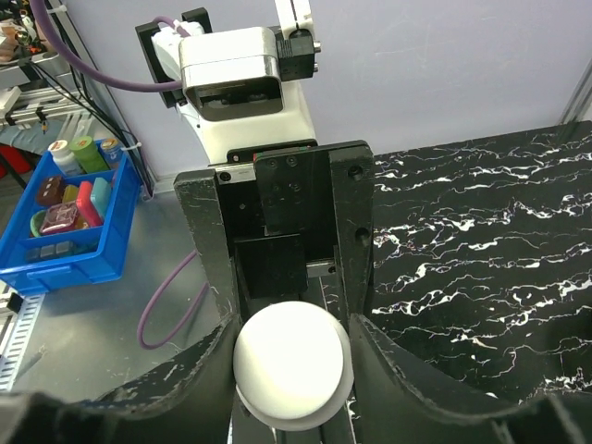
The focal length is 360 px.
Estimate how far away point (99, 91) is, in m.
0.590
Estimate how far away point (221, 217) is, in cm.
18.9
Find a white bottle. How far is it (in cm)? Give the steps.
Position in the image: (65, 159)
Edge pixels: (55, 142), (73, 174)
Span in pixels = sqrt((73 - 55)**2 + (174 - 142)**2) = 37 px
Real span ~ 6.6 cm
Depth = focal length * real span / span in pixels = 360 * 6.6 / 37 = 64.2 cm
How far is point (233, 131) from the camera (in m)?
0.195
